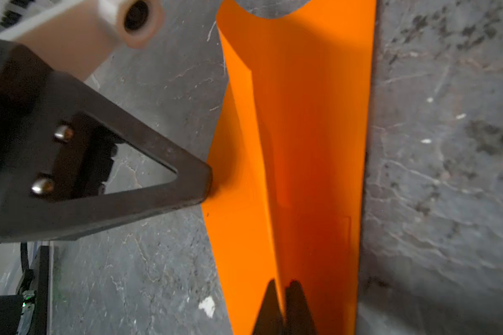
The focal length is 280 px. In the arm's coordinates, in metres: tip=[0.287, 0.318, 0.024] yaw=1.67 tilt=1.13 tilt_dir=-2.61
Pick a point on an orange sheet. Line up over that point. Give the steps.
Orange sheet: pixel (282, 209)
Going straight down, the gripper lands at: (306, 293)
Error right in the picture ≈ -0.006 m
Error up in the picture ≈ 0.029 m
Picture right, in the arm's axes = (cos(yaw), sin(yaw)) = (cos(1.67), sin(1.67)) = (-0.099, 0.995)
Picture up, in the arm's axes = (-sin(yaw), cos(yaw)) = (-0.995, -0.099)
Move = error right × picture right + error up × picture up = -0.006 × (-0.099, 0.995) + 0.029 × (-0.995, -0.099) = (-0.028, -0.009) m
Goal = tip + move = (0.287, 0.318) + (-0.028, -0.009) = (0.259, 0.309) m
Length of the move = √((-0.028)² + (-0.009)²) = 0.029 m
Lined up before moving (within 0.02 m)? 0.029 ≥ 0.02, so no
